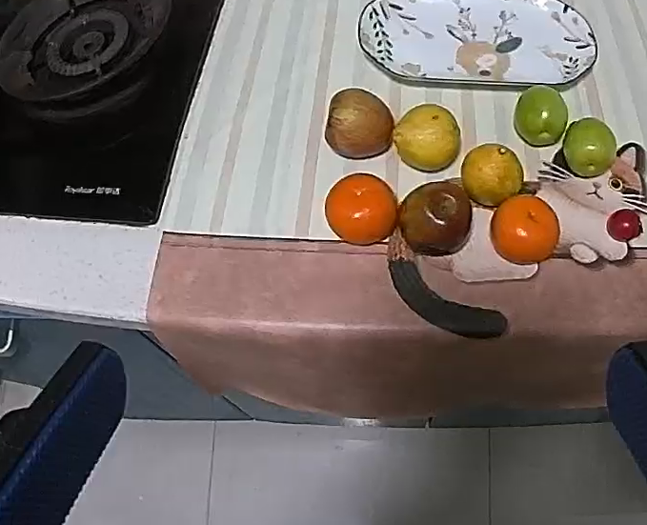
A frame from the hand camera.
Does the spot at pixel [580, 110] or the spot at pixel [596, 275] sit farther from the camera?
The spot at pixel [580, 110] is more distant.

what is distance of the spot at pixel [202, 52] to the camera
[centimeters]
Its depth is about 66.8cm.

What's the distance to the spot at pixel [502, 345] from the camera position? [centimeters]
Estimated at 50.5cm.

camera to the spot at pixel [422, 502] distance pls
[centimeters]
The spot at pixel [422, 502] sits about 115.4cm away.

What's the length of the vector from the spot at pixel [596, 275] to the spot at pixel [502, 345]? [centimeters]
11.1cm or so.

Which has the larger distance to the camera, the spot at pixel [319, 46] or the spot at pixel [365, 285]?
The more distant is the spot at pixel [319, 46].

